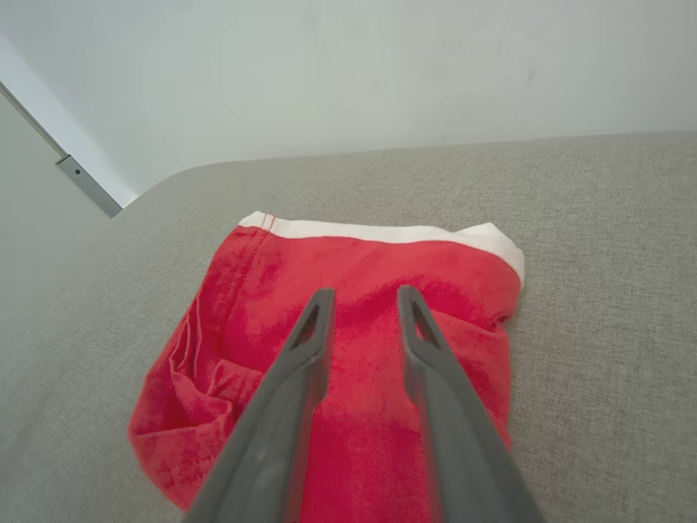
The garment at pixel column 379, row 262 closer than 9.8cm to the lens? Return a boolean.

false

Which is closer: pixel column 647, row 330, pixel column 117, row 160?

pixel column 647, row 330

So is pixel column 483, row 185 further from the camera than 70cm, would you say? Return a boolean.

false

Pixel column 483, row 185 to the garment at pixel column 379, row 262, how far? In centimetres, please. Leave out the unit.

15.0

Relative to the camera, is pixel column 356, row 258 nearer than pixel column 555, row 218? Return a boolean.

true

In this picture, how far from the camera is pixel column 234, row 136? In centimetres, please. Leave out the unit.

76.3

